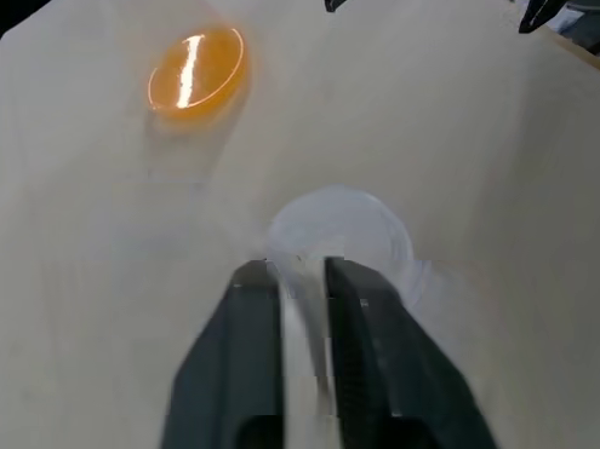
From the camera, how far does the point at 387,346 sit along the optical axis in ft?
0.22

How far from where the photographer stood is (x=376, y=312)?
0.07m

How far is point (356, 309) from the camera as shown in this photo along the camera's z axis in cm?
7.3

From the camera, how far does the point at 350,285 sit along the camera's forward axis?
3.10 inches

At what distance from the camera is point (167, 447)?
0.06m

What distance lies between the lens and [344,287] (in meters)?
0.08
